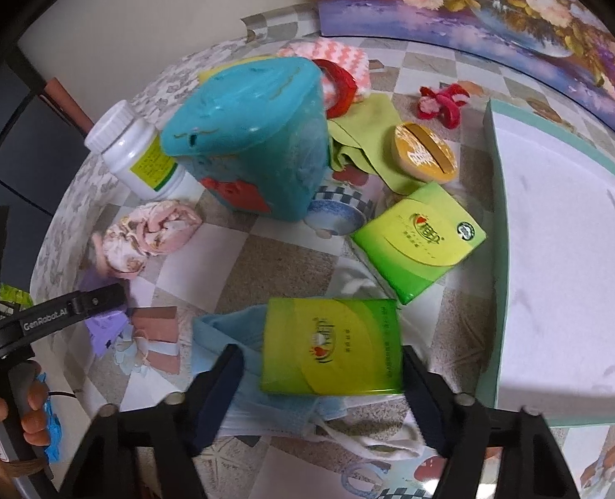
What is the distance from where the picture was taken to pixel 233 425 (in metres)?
0.112

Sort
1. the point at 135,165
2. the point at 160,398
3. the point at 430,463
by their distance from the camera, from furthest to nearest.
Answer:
1. the point at 135,165
2. the point at 160,398
3. the point at 430,463

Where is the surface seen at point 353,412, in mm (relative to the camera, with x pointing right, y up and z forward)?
(25, -87, 115)

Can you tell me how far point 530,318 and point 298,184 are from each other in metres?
0.162

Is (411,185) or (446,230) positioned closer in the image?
(446,230)

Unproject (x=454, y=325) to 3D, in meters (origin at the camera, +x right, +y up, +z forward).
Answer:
(0.083, -0.041, 0.121)

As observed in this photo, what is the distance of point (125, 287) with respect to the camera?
19.1cm

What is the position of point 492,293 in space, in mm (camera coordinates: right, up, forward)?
(110, -23, 121)

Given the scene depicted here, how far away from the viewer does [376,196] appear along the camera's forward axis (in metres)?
0.165

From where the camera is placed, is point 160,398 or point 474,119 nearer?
point 160,398

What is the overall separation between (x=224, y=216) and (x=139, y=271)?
3.58 inches

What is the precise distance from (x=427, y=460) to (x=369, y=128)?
226mm

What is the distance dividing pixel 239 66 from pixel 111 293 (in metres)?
0.190

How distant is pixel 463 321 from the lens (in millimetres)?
120

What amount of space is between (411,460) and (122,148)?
0.975 feet

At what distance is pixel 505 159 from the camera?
0.149 metres

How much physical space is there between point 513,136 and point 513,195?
2.93 inches

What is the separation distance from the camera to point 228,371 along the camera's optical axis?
0.089 meters

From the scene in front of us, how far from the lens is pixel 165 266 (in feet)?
0.609

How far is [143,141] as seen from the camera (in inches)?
6.63

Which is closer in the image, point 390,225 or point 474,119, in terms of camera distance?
point 390,225

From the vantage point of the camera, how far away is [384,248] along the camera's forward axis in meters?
0.125

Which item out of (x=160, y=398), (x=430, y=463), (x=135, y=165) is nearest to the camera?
(x=430, y=463)
